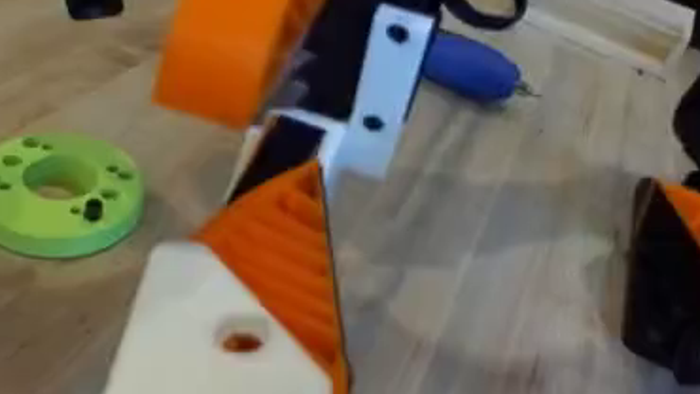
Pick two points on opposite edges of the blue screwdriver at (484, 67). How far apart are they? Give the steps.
Real size: about 4.5 cm
Opposite edges: (469, 97), (493, 50)
Size in the image = sqrt((493 - 469)^2 + (97 - 50)^2) = 53 px
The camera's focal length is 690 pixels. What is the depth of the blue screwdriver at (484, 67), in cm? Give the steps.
Distance from the camera = focal length * real size / size in the image = 690 * 4.5 / 53 = 58.6 cm
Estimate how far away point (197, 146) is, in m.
0.46
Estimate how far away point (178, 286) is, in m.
0.12
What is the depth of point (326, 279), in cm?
12.8
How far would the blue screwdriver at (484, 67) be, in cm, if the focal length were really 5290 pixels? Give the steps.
Distance from the camera = focal length * real size / size in the image = 5290 * 4.5 / 53 = 449.2 cm
